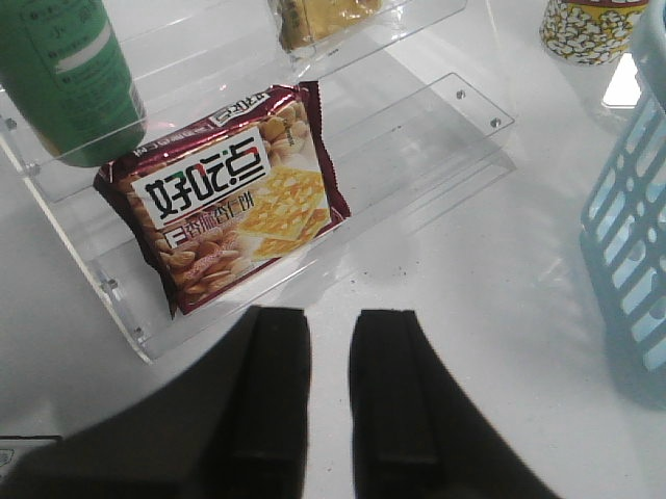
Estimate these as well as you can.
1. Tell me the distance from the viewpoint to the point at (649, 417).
0.335 m
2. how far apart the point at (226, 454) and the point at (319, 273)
0.320 m
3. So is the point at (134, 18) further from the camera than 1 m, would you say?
Nope
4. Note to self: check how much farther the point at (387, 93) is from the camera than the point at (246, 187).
0.182 m
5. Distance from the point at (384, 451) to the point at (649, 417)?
0.345 m
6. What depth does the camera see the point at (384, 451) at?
0.070 m
